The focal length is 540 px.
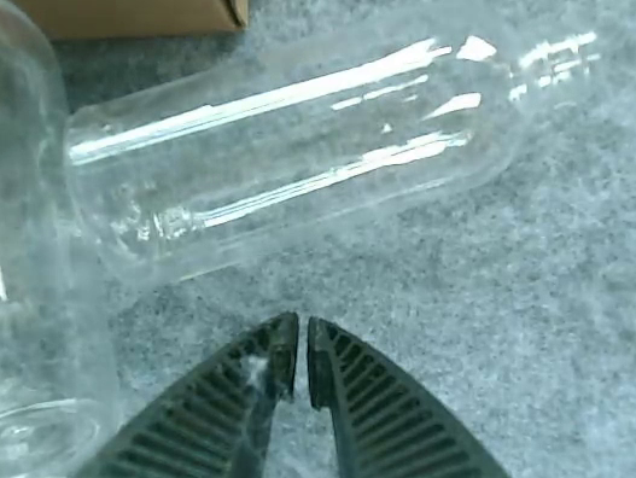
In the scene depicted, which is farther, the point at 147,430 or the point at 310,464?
the point at 310,464

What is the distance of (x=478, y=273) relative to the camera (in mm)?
135

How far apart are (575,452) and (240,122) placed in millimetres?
116

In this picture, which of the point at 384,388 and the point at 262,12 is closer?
the point at 384,388

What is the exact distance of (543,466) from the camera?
0.421ft

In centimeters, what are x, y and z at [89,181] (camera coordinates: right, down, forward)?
(-6.0, -1.5, 14.6)

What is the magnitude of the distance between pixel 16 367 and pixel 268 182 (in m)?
0.08

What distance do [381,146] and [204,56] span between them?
5.4 cm

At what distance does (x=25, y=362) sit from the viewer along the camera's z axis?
142 millimetres

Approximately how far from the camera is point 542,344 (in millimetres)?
131

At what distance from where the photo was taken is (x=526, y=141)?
137 mm

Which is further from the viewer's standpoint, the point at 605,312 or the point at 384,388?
the point at 605,312

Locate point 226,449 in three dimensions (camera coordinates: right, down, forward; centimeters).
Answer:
(-1.4, 3.3, 8.8)

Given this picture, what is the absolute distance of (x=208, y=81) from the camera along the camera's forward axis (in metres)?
0.15

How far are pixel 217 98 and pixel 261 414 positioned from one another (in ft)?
0.28

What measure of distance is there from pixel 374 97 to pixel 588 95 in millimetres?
55

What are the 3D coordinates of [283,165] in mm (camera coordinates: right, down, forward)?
(-9, -19, 142)

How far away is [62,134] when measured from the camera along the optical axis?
14.6 cm

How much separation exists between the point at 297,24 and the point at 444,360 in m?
0.10

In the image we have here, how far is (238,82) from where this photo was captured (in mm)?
146

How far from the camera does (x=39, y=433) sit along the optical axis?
0.14 m
